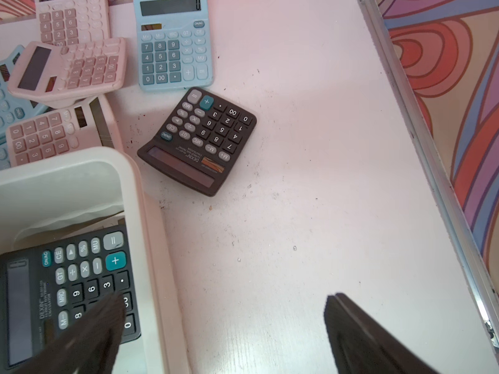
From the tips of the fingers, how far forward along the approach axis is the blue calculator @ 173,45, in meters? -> 0.334 meters.
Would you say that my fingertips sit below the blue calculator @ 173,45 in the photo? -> Yes.
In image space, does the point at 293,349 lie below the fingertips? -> Yes.
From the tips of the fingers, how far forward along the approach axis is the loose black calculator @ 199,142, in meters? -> 0.229 meters.
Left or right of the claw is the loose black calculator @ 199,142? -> Left.
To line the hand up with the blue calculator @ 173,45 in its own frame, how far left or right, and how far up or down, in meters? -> 0.093 meters left / 0.128 meters up.
